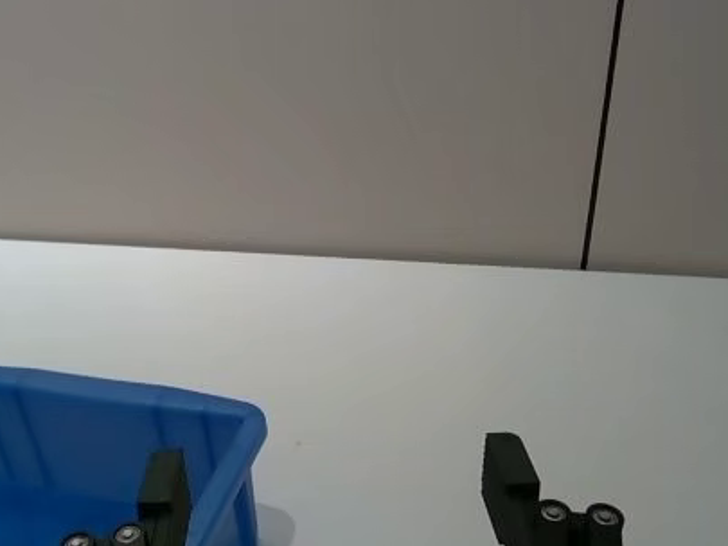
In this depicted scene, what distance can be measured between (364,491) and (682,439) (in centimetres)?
17.6

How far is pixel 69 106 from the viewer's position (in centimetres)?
55.7

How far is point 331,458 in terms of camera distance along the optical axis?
382mm

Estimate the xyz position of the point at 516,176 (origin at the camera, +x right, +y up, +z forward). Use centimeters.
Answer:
(11.3, 7.1, 53.5)

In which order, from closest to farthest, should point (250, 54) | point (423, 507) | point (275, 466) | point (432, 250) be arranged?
1. point (423, 507)
2. point (275, 466)
3. point (250, 54)
4. point (432, 250)

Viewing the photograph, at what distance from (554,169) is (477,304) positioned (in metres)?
0.116

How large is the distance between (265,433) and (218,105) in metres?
0.319

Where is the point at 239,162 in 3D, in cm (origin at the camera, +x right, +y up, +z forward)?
(-10.0, 8.8, 56.3)

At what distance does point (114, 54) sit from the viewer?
0.530m

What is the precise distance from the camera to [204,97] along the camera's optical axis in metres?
0.539

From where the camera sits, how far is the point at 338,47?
507 mm

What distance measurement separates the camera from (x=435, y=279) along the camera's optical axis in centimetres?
54.1

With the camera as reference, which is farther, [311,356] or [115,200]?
[115,200]

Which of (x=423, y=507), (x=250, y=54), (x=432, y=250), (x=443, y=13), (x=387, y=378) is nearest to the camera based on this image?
(x=423, y=507)

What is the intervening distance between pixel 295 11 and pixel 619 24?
0.714ft

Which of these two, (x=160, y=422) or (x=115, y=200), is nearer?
(x=160, y=422)

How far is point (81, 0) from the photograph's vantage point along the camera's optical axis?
0.513 metres

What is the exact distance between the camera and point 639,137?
0.508 m

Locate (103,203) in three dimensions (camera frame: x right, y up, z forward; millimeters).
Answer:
(-226, 60, 600)

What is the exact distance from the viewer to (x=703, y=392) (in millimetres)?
427

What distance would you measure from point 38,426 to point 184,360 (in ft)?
0.442

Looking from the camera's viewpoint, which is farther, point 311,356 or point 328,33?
point 328,33

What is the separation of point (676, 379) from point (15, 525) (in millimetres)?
378
